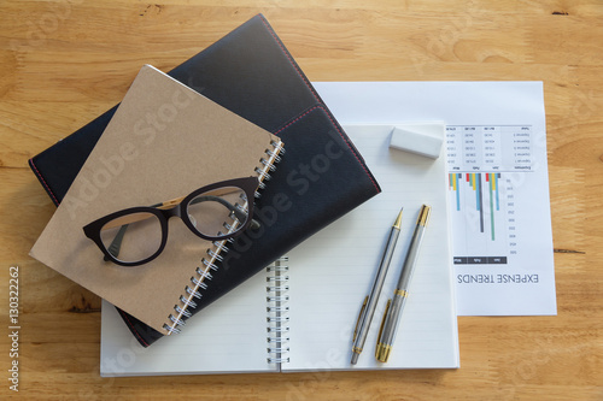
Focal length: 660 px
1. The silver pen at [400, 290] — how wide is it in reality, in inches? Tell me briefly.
Something like 0.4 inches.
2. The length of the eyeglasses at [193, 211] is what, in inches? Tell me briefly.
Somewhere around 5.3 inches.
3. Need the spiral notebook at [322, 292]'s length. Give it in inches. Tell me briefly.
Looks like 13.0 inches.
